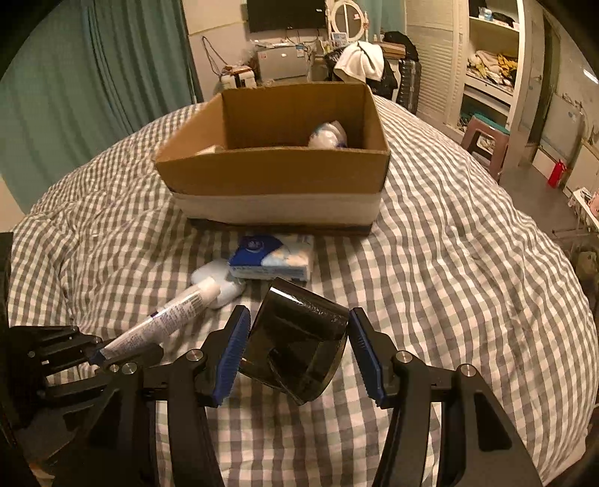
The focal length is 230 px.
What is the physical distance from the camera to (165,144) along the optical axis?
0.194 meters

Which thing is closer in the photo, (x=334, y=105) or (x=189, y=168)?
(x=189, y=168)

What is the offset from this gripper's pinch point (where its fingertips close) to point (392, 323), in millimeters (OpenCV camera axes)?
(77, 24, 47)

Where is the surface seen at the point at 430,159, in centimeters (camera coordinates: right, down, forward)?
(20.3, -14.3, 29.6)

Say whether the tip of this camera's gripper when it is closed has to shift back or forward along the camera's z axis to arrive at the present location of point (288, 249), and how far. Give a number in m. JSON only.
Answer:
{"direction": "forward", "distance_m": 0.077}

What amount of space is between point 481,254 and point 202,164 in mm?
295

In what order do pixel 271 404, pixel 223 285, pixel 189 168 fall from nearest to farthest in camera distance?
pixel 271 404
pixel 189 168
pixel 223 285

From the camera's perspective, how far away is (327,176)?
176 mm

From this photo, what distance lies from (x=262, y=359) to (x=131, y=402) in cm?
7.8

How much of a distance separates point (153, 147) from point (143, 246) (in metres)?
0.296

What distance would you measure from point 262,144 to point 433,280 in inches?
12.42

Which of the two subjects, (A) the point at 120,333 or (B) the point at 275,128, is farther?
(B) the point at 275,128

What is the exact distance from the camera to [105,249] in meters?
0.221

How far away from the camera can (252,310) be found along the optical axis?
20.0cm

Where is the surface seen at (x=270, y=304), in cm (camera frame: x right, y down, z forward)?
(-1.5, 2.7, 11.5)

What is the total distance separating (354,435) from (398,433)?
115mm

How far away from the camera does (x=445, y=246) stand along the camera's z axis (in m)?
0.223

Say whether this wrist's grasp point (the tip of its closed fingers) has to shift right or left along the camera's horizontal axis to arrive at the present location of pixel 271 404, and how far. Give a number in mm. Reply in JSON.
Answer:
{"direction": "left", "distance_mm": 23}

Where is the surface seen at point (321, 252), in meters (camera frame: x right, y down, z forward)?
(0.022, 0.001, 0.228)

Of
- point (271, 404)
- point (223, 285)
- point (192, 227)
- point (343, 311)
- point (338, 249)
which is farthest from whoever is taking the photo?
point (192, 227)

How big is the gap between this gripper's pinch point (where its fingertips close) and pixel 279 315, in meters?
0.019

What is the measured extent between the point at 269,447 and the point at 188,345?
0.371 ft

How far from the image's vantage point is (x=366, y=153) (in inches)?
6.05

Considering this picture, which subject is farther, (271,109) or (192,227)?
(271,109)

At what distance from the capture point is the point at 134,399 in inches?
1.83

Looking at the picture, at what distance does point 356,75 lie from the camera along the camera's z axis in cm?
94.7

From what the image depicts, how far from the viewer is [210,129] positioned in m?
0.269
